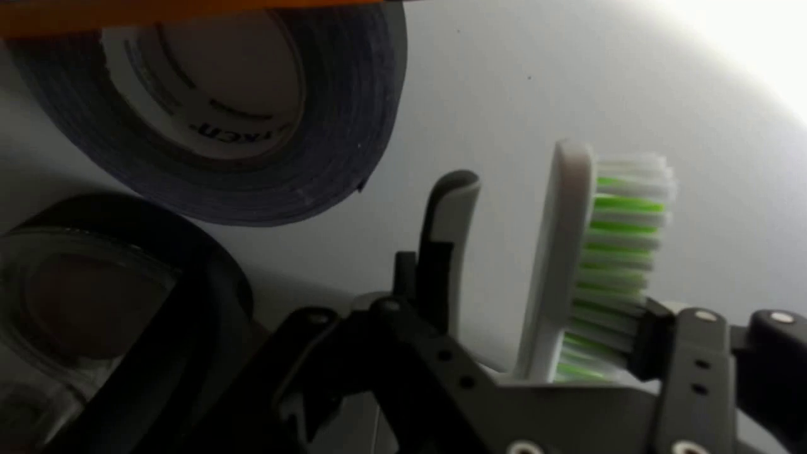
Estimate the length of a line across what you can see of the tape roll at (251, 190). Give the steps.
Real size ≈ 14.3 cm
Edge pixels: (69, 140), (398, 103)
Size in pixels = √((398 − 69)² + (140 − 103)²) = 331 px
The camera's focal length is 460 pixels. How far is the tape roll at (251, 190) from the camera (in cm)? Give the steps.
Distance = focal length × real size / size in pixels = 460 × 14.3 / 331 = 19.9 cm
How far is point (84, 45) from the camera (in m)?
0.18
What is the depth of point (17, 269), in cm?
26.2
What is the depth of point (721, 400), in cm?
8.1
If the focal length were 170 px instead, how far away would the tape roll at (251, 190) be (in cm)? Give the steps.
Distance = focal length × real size / size in pixels = 170 × 14.3 / 331 = 7.3 cm
